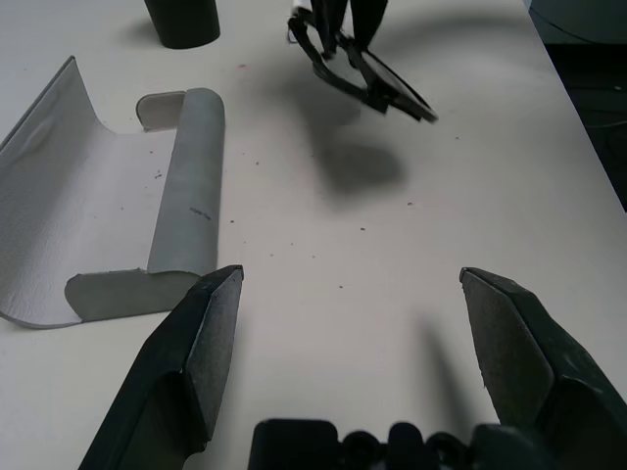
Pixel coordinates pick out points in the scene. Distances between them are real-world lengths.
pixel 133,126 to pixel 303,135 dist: 12.3 centimetres
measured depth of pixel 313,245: 18.0 centimetres
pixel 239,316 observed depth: 15.6 centimetres
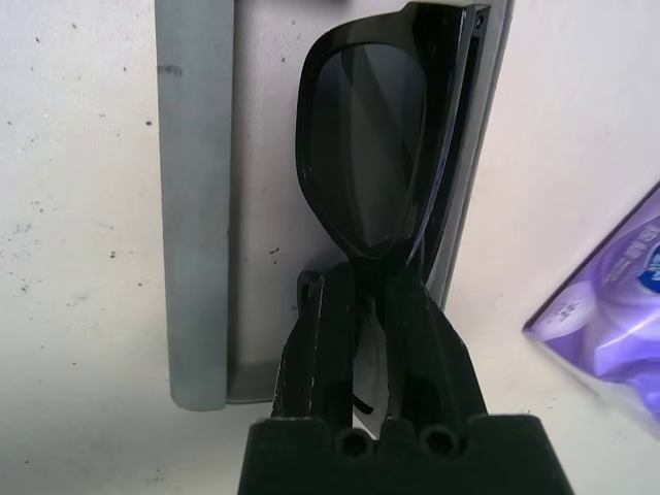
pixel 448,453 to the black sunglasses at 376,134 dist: 7.7 centimetres
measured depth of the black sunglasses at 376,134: 10.8 centimetres
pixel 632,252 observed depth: 19.2 centimetres
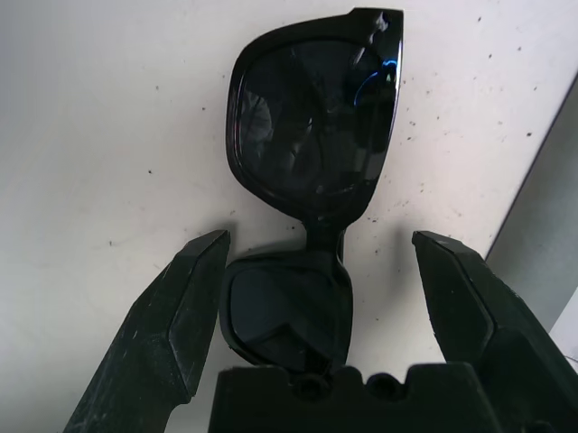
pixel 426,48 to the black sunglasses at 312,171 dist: 5.7 centimetres
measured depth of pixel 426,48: 12.0 centimetres
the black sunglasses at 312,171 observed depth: 12.2 centimetres
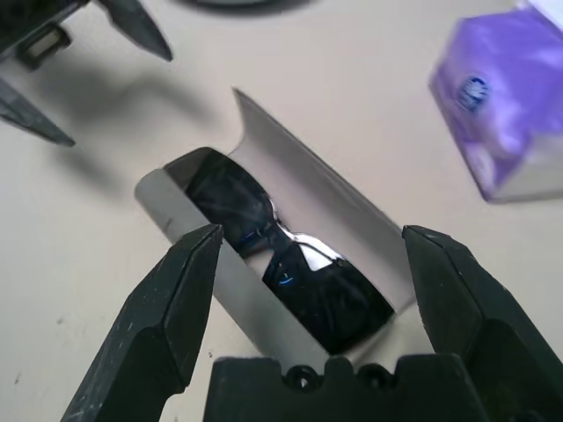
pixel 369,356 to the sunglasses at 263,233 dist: 8.5 centimetres
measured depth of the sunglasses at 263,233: 18.4 centimetres
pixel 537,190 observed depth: 23.1 centimetres
